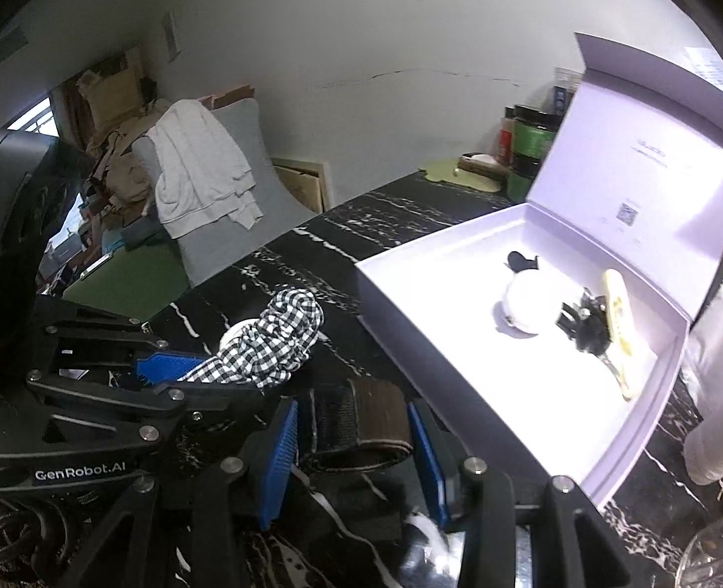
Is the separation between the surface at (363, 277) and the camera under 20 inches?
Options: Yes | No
Yes
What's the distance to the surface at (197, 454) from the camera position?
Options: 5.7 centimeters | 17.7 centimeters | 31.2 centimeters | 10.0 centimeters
17.7 centimeters
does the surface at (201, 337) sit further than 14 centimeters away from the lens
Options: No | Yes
Yes
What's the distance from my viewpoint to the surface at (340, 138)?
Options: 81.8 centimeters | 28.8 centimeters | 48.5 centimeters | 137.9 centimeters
81.8 centimeters
